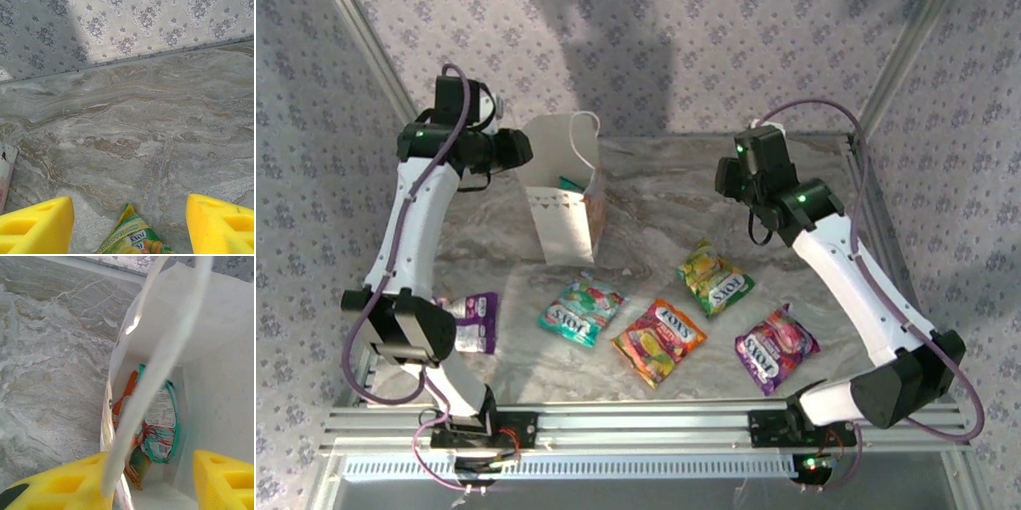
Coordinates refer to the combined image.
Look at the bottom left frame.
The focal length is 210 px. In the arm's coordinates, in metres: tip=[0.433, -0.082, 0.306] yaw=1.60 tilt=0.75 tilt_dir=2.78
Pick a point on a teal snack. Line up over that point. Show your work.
Teal snack: at (161, 426)
Spot straight below the gripper: (98, 440)
Gap right in the picture ≈ 0.081 m
Gap up in the picture ≈ 0.023 m
Picture right, in the arm's axes = (cos(yaw), sin(yaw)) = (cos(1.60), sin(1.60)) = (-0.029, 1.000)
Picture up, in the arm's axes = (-sin(yaw), cos(yaw)) = (-1.000, -0.029)
Move = gap right × picture right + gap up × picture up = 0.081 × (-0.029, 1.000) + 0.023 × (-1.000, -0.029) = (-0.025, 0.080) m
Goal = tip + move = (0.433, -0.082) + (-0.025, 0.080) = (0.408, -0.002) m
Length of the move = √((-0.025)² + 0.080²) = 0.084 m
Lined up to begin with (within 0.02 m)? 0.084 ≥ 0.02, so no
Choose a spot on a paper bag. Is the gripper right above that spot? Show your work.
Paper bag: at (232, 362)
Spot straight below the gripper: (98, 440)
Gap right in the picture ≈ 0.141 m
Gap up in the picture ≈ 0.097 m
Picture right, in the arm's axes = (cos(yaw), sin(yaw)) = (cos(1.60), sin(1.60)) = (-0.029, 1.000)
Picture up, in the arm's axes = (-sin(yaw), cos(yaw)) = (-1.000, -0.029)
Move = gap right × picture right + gap up × picture up = 0.141 × (-0.029, 1.000) + 0.097 × (-1.000, -0.029) = (-0.101, 0.138) m
Goal = tip + move = (0.433, -0.082) + (-0.101, 0.138) = (0.332, 0.056) m
Length of the move = √((-0.101)² + 0.138²) = 0.171 m
Lined up (within 0.02 m)? 0.171 ≥ 0.02, so no
